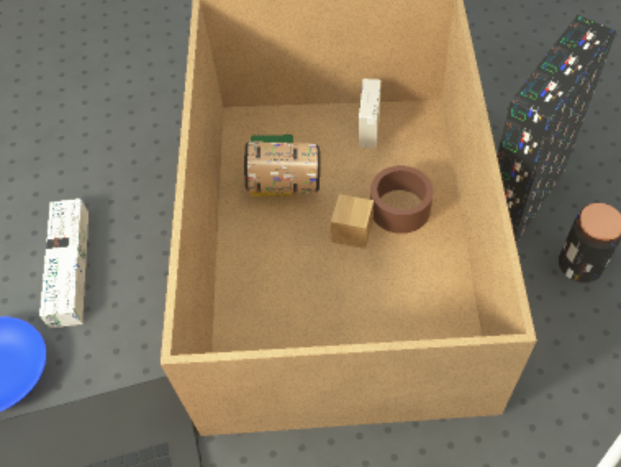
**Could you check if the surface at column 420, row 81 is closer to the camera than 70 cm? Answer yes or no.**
no

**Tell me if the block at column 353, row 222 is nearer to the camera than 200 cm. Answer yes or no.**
yes

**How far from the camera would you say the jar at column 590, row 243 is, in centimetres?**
approx. 95.1 cm

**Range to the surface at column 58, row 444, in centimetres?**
approx. 92.4 cm

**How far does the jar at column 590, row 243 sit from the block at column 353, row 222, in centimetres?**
approx. 34.2 cm

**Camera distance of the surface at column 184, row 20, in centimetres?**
approx. 141.4 cm

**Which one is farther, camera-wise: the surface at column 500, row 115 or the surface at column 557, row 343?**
the surface at column 500, row 115

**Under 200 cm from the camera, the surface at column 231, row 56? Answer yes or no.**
yes

